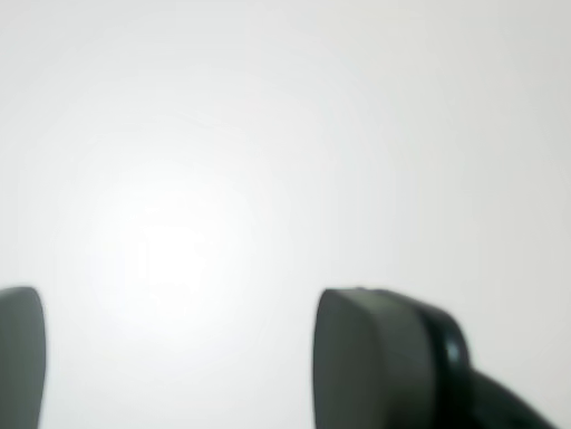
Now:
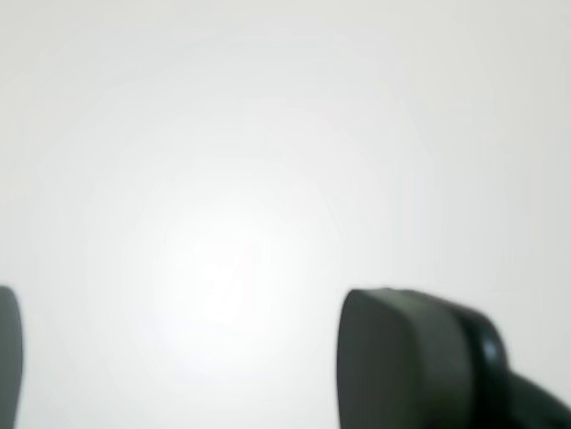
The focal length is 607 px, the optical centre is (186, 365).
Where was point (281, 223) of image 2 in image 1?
[123, 159]
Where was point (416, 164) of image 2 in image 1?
[268, 84]
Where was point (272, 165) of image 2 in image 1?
[112, 97]
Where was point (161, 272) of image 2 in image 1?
out of view
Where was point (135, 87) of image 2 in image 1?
out of view
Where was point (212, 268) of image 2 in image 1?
[48, 214]
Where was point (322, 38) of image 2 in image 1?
out of view
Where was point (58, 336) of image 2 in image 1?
out of view
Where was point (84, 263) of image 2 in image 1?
out of view
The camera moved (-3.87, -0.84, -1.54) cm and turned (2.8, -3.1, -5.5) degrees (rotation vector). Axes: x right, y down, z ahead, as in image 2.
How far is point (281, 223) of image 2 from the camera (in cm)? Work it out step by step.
Same point in image 1: (123, 159)
Lens distortion: small
Without the rotation = (123, 159) rotated by (-2.8, 3.1, 5.5) degrees = (175, 189)
Disparity in x = 175 - 281 = -106 px
Pixels from centre = 175 - 186 = -11 px
Depth = (focal length · move right - pixels from centre · move ahead) / disparity = (607 · (-3.87) - (-11) · (-1.54)) / (-106) = (-2349.09 - 16.94) / (-106) = -2366.03 / (-106) = 22.3 cm
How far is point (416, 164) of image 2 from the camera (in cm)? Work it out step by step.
Same point in image 1: (268, 84)
Lens distortion: small
Without the rotation = (268, 84) rotated by (-2.8, 3.1, 5.5) degrees = (325, 127)
Disparity in x = 325 - 416 = -91 px
Pixels from centre = 325 - 186 = 139 px
Depth = (focal length · move right - pixels from centre · move ahead) / disparity = (607 · (-3.87) - 139 · (-1.54)) / (-91) = (-2349.09 - (-214.06)) / (-91) = -2135.03 / (-91) = 23.5 cm
